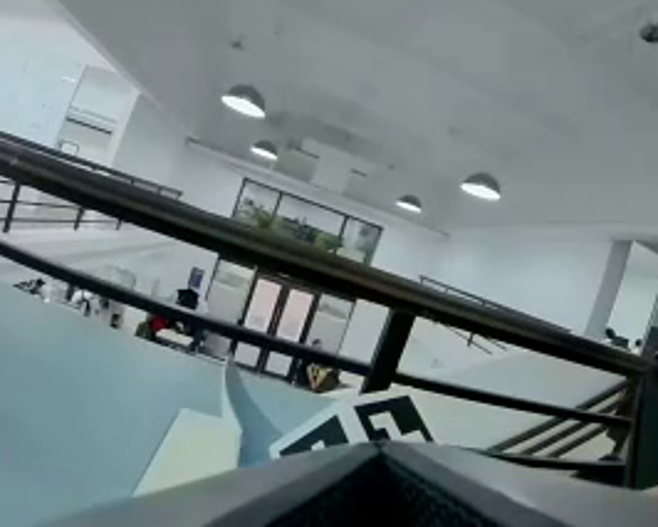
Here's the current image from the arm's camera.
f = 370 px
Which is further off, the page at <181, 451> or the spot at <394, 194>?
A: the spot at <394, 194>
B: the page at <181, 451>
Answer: A
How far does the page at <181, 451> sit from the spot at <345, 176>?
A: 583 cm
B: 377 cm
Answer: A
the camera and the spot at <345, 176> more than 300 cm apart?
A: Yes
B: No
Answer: A
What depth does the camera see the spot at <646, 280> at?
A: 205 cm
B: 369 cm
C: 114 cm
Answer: B
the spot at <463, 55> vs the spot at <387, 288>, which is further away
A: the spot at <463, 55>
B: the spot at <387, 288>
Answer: A
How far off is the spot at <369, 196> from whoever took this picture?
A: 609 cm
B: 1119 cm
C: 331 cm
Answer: A
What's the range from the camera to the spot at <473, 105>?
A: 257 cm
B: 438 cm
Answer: B
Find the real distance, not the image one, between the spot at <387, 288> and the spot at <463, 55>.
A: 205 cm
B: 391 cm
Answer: B
